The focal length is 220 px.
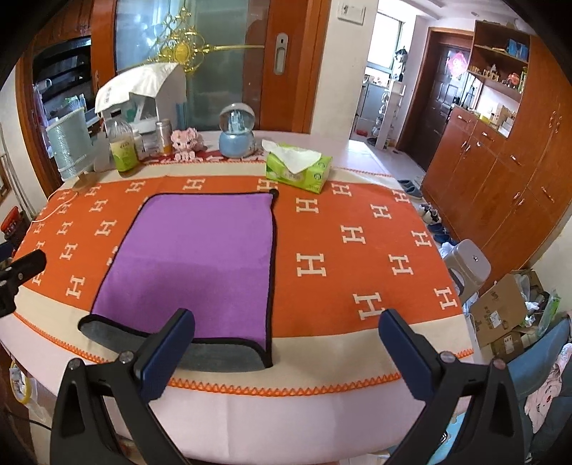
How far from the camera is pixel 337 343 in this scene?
0.896ft

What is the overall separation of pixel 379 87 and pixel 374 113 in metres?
0.467

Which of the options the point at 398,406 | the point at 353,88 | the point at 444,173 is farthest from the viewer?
the point at 444,173

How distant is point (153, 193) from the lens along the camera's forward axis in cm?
44.2

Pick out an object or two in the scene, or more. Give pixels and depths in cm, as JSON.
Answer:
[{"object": "stool", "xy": [468, 264], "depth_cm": 84.8}]

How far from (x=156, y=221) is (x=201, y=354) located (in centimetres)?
28.1

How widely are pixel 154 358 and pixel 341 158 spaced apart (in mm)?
688

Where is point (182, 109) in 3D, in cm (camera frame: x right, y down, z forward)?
(-39.7, -51.9, 64.7)

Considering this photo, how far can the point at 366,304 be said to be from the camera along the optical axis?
0.316 meters

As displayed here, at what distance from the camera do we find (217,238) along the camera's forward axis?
36.7 centimetres

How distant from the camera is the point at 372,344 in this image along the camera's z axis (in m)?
0.273

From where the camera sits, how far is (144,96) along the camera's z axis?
1.404 feet

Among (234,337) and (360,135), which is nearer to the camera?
(234,337)

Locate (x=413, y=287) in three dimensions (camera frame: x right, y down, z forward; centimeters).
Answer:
(22.9, 7.4, 34.3)

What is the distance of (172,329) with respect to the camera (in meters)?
0.087

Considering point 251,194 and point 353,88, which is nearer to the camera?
point 251,194

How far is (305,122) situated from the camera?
0.725 meters

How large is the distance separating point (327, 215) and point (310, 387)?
32.3 centimetres
